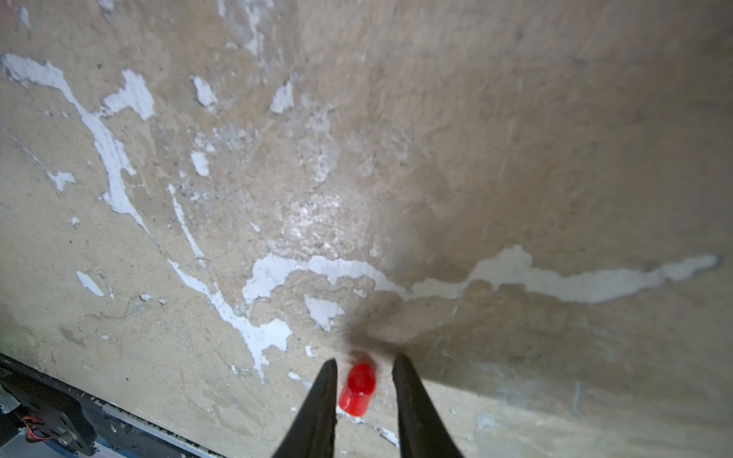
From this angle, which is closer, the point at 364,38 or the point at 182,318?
the point at 364,38

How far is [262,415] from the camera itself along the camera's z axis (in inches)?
5.69

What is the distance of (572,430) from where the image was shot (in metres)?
0.088

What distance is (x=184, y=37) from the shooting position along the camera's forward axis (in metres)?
0.072

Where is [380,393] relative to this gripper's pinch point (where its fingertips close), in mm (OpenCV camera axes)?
(6, 14, 13)

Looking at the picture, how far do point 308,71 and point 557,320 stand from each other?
9.4 centimetres

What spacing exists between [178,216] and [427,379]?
11.3 cm

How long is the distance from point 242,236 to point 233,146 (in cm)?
3.1

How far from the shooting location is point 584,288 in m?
0.069

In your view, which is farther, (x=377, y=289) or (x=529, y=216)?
(x=377, y=289)

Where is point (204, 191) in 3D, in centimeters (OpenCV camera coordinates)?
(-5.7, -1.2, 9.2)

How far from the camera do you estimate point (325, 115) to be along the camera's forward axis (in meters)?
0.070

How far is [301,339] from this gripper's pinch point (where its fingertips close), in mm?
32

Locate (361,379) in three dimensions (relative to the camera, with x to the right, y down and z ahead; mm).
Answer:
(-1, 55, 101)

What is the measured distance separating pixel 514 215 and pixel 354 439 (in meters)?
0.126

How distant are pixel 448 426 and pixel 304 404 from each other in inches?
2.67

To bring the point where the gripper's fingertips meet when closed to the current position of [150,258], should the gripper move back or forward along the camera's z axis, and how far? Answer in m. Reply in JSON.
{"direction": "forward", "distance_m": 0.021}

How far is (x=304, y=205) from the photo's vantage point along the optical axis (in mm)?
83

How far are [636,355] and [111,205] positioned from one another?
0.193 m

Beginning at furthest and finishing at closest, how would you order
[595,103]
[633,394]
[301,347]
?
1. [301,347]
2. [633,394]
3. [595,103]

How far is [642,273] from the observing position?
63mm

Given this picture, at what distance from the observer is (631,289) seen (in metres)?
0.065

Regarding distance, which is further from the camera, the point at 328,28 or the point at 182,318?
the point at 182,318

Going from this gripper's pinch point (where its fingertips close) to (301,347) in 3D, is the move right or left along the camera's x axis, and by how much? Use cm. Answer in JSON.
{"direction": "left", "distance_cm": 2.8}

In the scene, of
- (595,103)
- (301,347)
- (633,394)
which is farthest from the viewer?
(301,347)

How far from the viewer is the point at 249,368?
12.9 cm

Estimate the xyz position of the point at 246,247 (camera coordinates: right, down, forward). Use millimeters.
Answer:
(-45, 7, 97)
